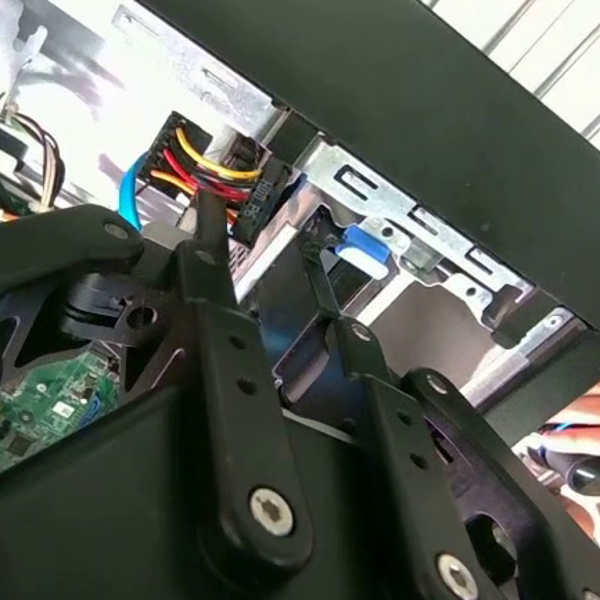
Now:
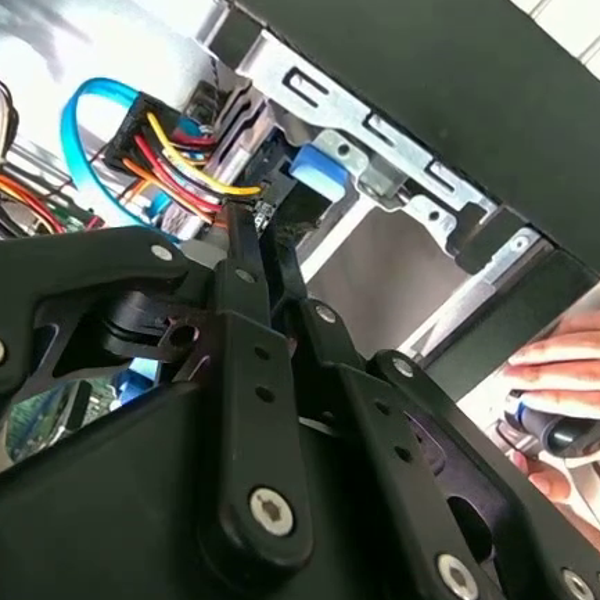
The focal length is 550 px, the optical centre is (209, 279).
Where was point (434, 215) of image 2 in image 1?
[471, 291]
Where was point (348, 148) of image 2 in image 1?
[392, 231]
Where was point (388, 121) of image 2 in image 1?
[433, 213]
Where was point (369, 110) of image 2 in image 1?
[415, 203]
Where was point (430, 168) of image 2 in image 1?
[470, 254]
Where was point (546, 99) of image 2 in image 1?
[584, 197]
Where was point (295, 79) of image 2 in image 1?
[347, 175]
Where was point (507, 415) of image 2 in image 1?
[530, 450]
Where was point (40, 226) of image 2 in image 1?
hidden
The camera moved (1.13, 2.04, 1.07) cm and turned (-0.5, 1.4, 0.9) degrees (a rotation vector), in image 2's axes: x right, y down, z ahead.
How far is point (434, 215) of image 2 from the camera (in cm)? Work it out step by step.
Same point in image 1: (471, 291)
Lens distortion: small
Corrected for the turn = (471, 291) rotated by (0.5, -1.4, -0.9) degrees = (455, 282)
Parallax in y = 282 - 215 = 67 px
Pixels from centre = 282 - 279 = 3 px
Depth = (focal length × move down - pixels from centre × move ahead) / parallax = (550 × 2.04 - 3 × 1.07) / 67 = (1122 - 3.21) / 67 = 1118.79 / 67 = 16.7 cm
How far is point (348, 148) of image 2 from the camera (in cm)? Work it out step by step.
Same point in image 1: (392, 231)
Lens distortion: small
Corrected for the turn = (392, 231) rotated by (0.5, -1.4, -0.9) degrees = (377, 224)
Parallax in y = 224 - 148 = 76 px
Pixels from centre = 224 - 279 = -55 px
Depth = (focal length × move down - pixels from centre × move ahead) / parallax = (550 × 2.04 - (-55) × 1.07) / 76 = (1122 - (-58.85)) / 76 = 1180.85 / 76 = 15.5 cm
